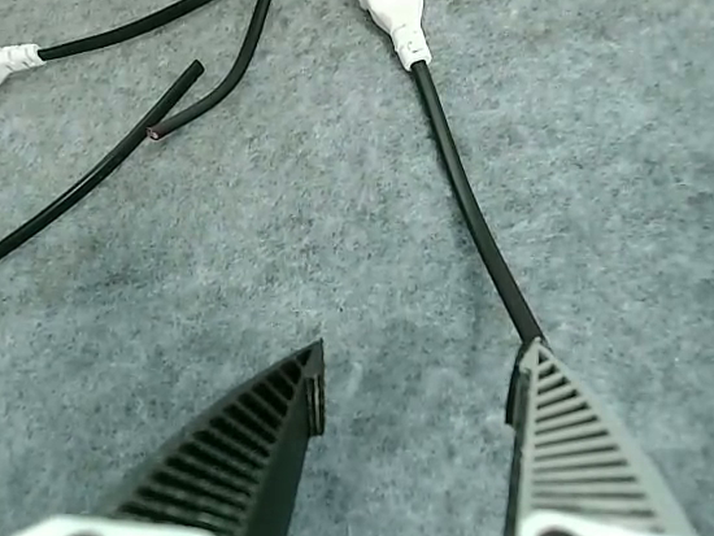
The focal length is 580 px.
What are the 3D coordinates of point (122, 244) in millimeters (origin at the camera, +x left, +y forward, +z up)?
(83, 206, 8)

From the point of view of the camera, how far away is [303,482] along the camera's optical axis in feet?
0.529

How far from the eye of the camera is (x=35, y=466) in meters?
0.184

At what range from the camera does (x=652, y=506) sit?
8.1cm

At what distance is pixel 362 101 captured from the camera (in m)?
0.202

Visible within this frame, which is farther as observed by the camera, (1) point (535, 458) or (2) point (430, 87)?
(2) point (430, 87)

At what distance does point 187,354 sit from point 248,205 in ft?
0.175

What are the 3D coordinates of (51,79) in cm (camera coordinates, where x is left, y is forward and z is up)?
(12.8, 24.6, 7.8)

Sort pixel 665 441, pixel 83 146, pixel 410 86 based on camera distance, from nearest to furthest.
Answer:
pixel 665 441 → pixel 410 86 → pixel 83 146

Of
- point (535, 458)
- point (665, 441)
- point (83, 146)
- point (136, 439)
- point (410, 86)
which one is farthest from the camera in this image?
point (83, 146)

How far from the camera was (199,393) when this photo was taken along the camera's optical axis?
0.179m

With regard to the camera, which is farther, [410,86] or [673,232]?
[410,86]

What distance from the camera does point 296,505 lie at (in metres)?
0.160

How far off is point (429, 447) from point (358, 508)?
0.025 meters

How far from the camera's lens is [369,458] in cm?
15.9

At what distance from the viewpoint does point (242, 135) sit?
21.1cm

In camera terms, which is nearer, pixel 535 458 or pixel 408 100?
pixel 535 458

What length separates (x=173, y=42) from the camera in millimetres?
236

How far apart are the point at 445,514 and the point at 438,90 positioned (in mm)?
131

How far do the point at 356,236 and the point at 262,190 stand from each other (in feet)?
0.128

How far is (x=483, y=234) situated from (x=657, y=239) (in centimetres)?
4.6

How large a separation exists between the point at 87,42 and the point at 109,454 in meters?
0.166

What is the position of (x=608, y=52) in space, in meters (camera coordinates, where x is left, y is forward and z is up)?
(-0.079, 0.187, 0.068)
